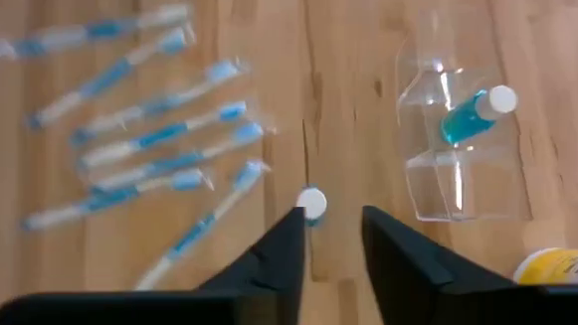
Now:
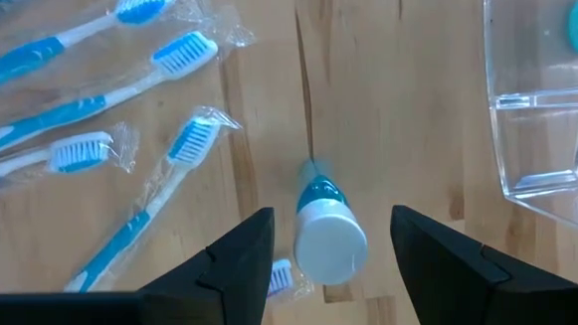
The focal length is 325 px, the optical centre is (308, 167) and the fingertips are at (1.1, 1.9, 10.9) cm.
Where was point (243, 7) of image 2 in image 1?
[277, 115]
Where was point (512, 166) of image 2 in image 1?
[419, 200]
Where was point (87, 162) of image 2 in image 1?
[190, 185]
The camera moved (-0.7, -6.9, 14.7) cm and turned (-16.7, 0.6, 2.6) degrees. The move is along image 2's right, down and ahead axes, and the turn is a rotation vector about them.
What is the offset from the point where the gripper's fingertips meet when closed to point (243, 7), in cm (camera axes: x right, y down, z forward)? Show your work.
Match in image 1: (277, 115)
Lens distortion: small, but there's too little parallax to triangulate reliably
Depth ≈ 16.7 cm
Right of the camera = (x - centre x) × depth / focal length = (243 - 308) × 16.7 / 325 = -3.3 cm
Down from the camera = (y - centre y) × depth / focal length = (7 - 167) × 16.7 / 325 = -8.2 cm
From the fingertips = (right, down, depth) - fingertips = (-3.3, -8.2, 16.7) - (1.1, 1.9, 10.9) = (-4.4, -10.1, 5.8) cm
Would the fingertips close on that exact spot? no
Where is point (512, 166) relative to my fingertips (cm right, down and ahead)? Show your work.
Match in image 1: (419, 200)
Lens distortion: small
Corrected for the turn = (419, 200) rotated by (16.7, -0.6, -2.6) degrees = (416, 99)
Shift in x = 416 - 512 = -96 px
Pixels from centre = 416 - 308 = 108 px
Depth = (focal length × move right - pixels from centre × move ahead) / shift = (325 × (-0.7) - 108 × 14.7) / (-96) = (-227.5 - 1587.6) / (-96) = -1815.1 / (-96) = 18.9 cm
Right of the camera ≈ 12.0 cm
Down from the camera ≈ -0.1 cm
From the fingertips = (right, down, depth) - fingertips = (12.0, -0.1, 18.9) - (1.1, 1.9, 10.9) = (10.9, -2.0, 8.0) cm
Would the fingertips close on that exact spot? no
